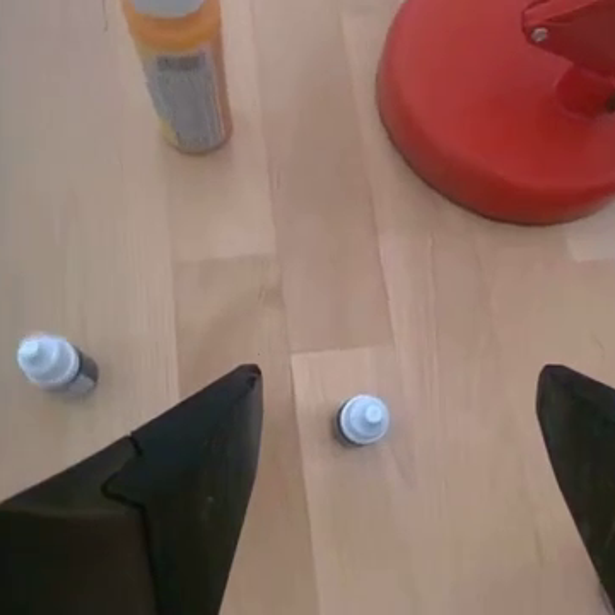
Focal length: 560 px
Quick one: is the tiny bottle under 4 cm wide?

Yes.

